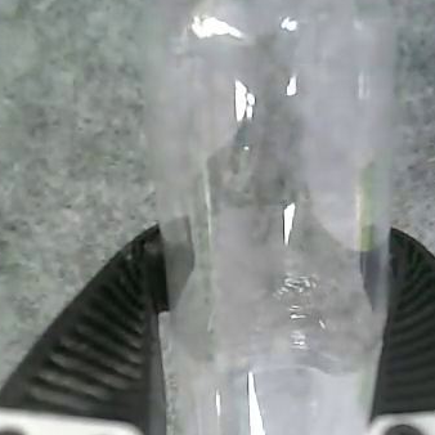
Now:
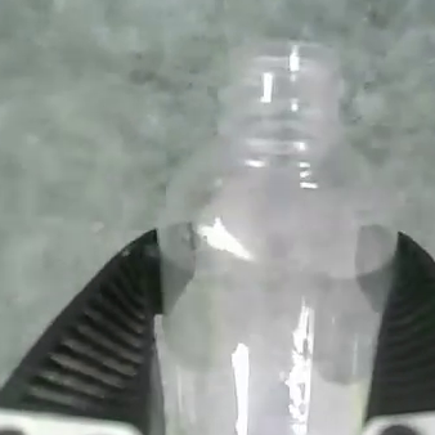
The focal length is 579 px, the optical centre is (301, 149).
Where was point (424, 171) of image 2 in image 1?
out of view
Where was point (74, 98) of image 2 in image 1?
[119, 9]
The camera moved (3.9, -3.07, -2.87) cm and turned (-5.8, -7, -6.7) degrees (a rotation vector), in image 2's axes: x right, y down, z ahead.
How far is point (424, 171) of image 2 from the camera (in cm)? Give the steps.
In image 1: out of view, so can't triangulate
Depth ≈ 15.4 cm
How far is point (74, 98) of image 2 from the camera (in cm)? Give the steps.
In image 1: (119, 9)
Lens distortion: small
Corrected for the turn = (119, 9) rotated by (5.8, 7, 6.7) degrees = (210, -66)
Disparity in y = -66 − 98 = -164 px
Pixels from centre = -66 − 149 = -215 px
Depth = (focal length × move down − pixels from centre × move ahead) / disparity = (579 × (-3.07) − (-215) × (-2.87)) / (-164) = (-1777.53 − 617.05) / (-164) = -2394.58 / (-164) = 14.6 cm
